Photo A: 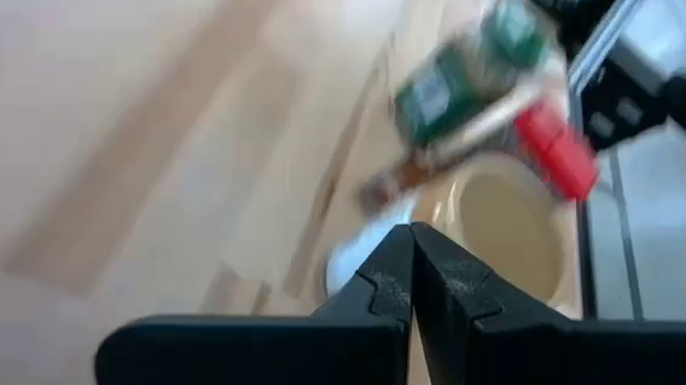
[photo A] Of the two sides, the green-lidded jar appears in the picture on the right.
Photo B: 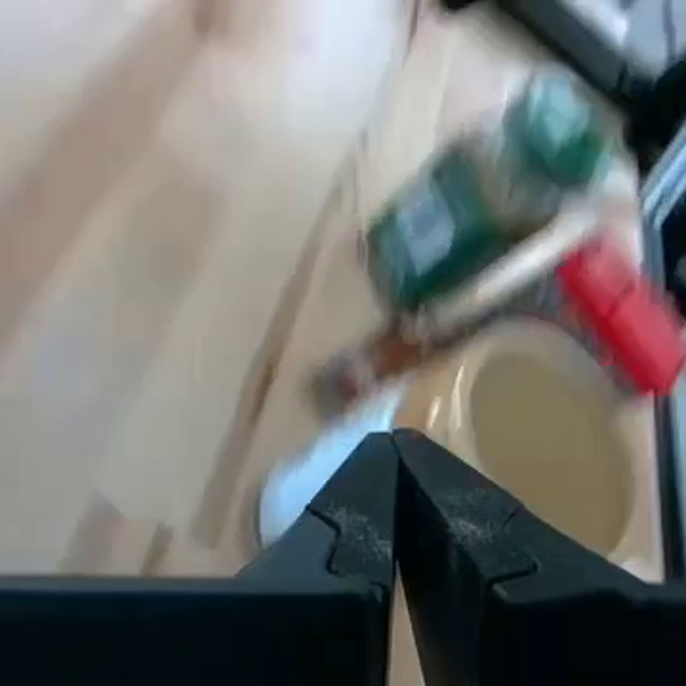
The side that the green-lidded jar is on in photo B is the right.
